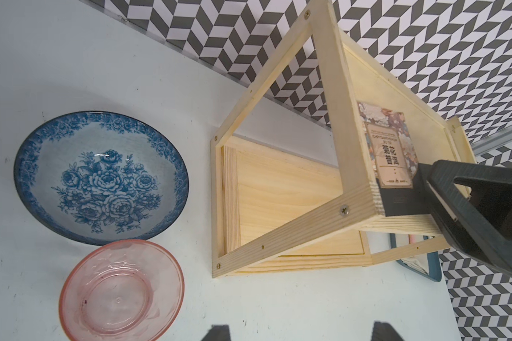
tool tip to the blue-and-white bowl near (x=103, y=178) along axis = 16.3 centimeters
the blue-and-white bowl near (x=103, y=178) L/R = left
